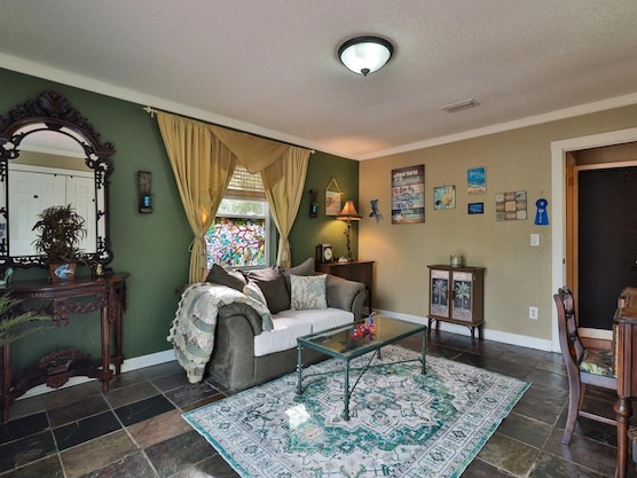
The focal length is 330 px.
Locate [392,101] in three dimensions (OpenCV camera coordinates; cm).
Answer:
(72, -132, 314)

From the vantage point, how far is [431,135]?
4182 mm

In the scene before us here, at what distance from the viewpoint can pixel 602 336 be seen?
3.95 metres

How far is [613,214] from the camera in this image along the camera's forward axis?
3.88 metres

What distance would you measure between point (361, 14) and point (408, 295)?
11.9 feet

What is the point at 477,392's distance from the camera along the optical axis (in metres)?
2.47

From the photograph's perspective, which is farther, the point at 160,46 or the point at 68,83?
the point at 68,83

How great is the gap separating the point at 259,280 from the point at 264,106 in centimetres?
177

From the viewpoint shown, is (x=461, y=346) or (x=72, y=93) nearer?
(x=72, y=93)

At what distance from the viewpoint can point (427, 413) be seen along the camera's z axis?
7.19ft

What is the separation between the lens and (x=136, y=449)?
6.36 ft

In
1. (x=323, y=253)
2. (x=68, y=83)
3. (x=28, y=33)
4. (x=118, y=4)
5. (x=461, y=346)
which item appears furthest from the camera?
(x=323, y=253)

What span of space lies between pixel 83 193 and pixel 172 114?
1099 mm

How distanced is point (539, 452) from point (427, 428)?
0.61 meters

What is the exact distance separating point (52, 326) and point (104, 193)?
115 centimetres

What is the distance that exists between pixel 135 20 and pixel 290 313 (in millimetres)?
2553

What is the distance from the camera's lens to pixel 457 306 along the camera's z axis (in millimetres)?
3840

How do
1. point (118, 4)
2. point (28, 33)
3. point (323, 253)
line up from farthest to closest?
1. point (323, 253)
2. point (28, 33)
3. point (118, 4)

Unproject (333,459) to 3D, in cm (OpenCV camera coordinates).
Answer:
(9, 118, 177)

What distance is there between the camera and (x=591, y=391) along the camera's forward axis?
2.52 metres

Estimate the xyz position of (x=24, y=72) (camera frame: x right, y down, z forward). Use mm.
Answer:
(-2244, -1274, 2653)

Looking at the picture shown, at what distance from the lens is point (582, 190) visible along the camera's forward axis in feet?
13.5
